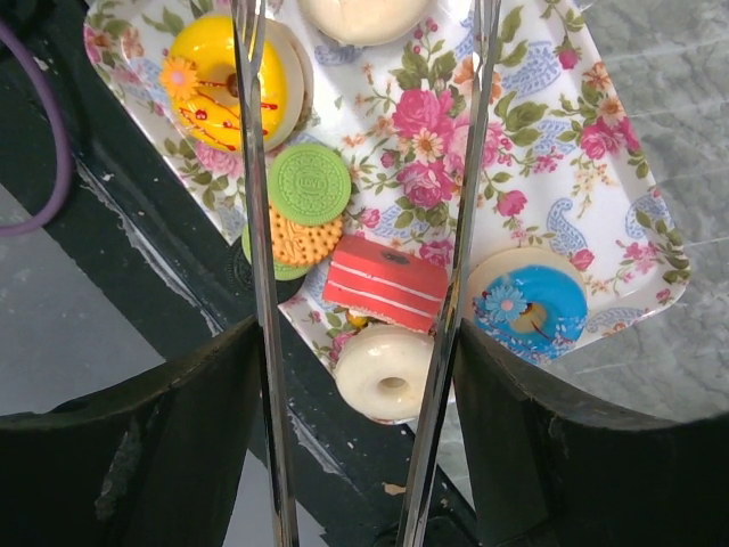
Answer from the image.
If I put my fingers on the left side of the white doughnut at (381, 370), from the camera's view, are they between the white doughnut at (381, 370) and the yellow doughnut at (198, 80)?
yes
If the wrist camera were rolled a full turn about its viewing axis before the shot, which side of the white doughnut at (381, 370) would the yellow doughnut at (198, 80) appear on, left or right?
left
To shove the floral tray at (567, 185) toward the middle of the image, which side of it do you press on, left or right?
right
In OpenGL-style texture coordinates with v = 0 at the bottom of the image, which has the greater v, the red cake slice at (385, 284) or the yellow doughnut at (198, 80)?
the yellow doughnut
